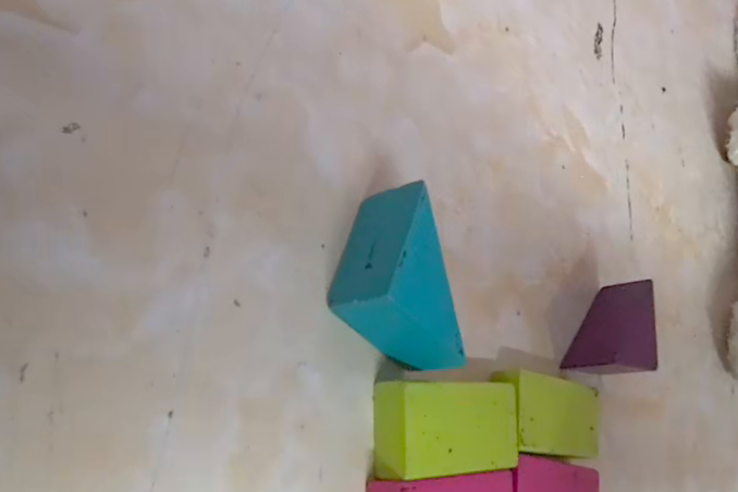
Query: Does the blue block located at 386,296 have a width larger than 2 cm? Reply YES or NO.
Result: YES
Query: How far away from the viewer does the blue block located at 386,296 sit (cm)? Digits only.
Result: 21.6
